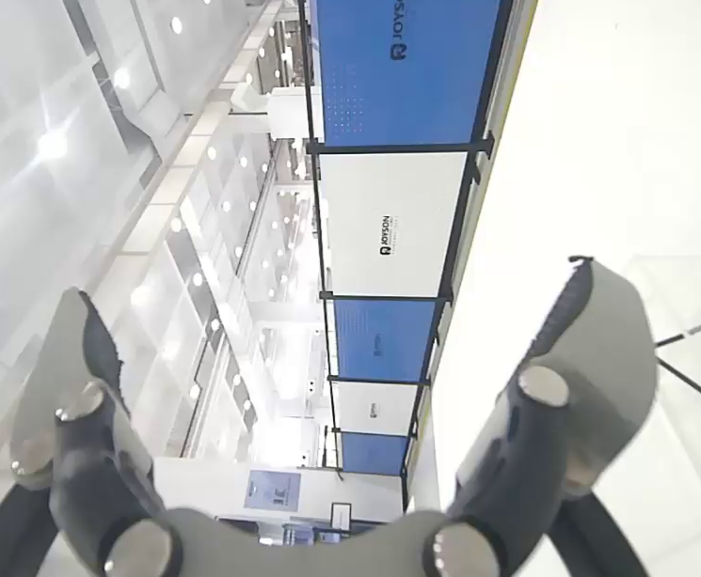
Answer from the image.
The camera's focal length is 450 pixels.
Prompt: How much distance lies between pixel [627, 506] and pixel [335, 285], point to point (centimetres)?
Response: 334.3 centimetres.

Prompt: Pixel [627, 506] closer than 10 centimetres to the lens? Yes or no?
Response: No.

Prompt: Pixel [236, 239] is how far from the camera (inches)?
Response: 220.9 inches.

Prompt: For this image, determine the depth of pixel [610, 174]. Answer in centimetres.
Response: 27.5 centimetres.

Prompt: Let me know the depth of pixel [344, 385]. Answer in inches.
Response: 171.7 inches.

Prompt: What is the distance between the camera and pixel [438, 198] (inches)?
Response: 111.7 inches.

